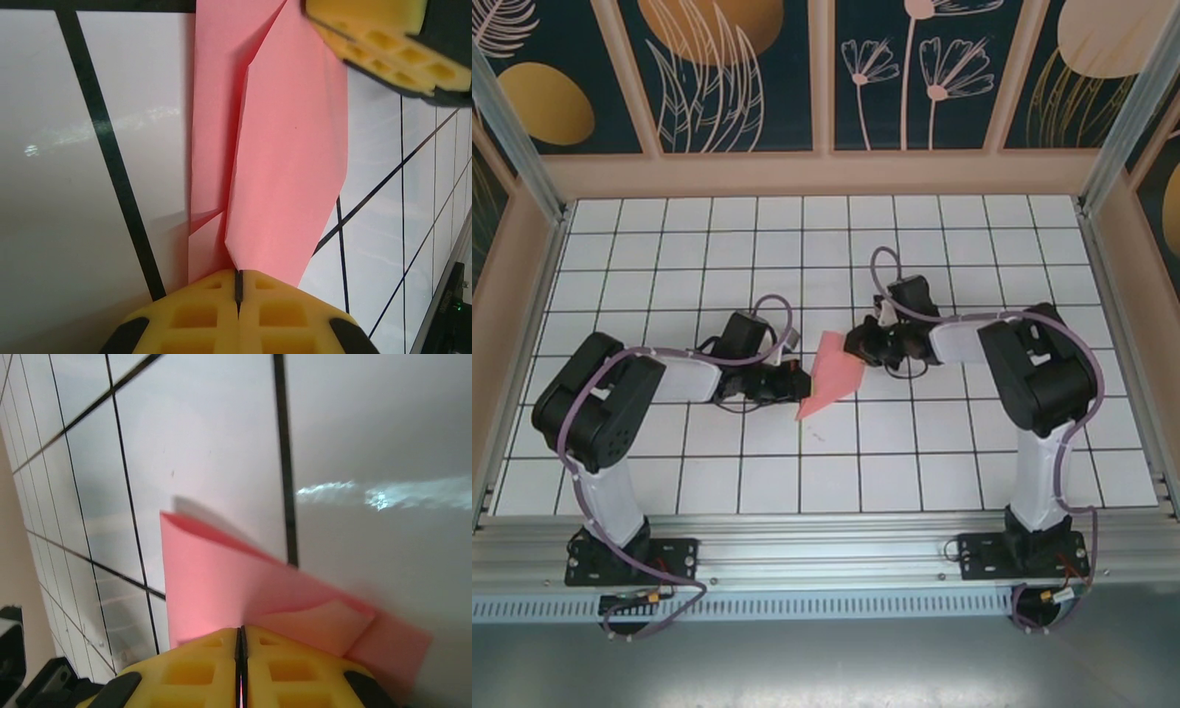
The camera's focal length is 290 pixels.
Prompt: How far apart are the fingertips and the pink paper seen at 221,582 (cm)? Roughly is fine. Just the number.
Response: 2

